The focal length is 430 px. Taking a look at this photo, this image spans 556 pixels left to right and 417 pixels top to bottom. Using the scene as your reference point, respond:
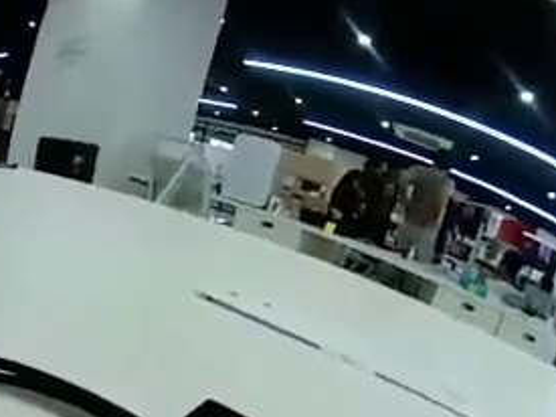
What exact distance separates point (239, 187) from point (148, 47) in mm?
1265

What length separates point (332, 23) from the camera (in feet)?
12.911

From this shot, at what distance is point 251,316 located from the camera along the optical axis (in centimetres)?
37.8

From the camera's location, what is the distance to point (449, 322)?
0.745 metres

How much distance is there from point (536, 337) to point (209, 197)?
209.5cm

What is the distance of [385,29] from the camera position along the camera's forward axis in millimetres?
3743

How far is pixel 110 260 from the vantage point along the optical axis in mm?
414

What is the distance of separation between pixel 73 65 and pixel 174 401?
121.72 inches

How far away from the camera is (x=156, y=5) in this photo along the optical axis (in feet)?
9.026

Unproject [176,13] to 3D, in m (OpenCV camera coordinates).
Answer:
(-0.659, -1.536, 2.975)

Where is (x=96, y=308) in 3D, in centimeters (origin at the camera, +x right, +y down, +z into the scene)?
(-13.0, 7.0, 27.9)

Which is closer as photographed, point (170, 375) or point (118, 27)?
point (170, 375)

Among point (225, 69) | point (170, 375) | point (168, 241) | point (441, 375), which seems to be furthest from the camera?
point (225, 69)

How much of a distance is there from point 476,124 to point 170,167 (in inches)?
153.93

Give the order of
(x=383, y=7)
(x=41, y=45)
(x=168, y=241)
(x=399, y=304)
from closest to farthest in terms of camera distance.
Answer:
(x=168, y=241)
(x=399, y=304)
(x=41, y=45)
(x=383, y=7)

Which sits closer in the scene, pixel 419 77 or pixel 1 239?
pixel 1 239

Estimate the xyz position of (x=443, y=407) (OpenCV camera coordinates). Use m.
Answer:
(0.149, 0.154, 0.314)

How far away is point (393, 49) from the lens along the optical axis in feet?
13.294

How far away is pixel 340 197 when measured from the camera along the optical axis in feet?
10.187

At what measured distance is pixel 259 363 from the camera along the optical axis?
282 millimetres

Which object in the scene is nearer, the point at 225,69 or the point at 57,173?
the point at 57,173

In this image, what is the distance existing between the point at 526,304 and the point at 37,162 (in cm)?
359.8

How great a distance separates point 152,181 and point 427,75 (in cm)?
327.1
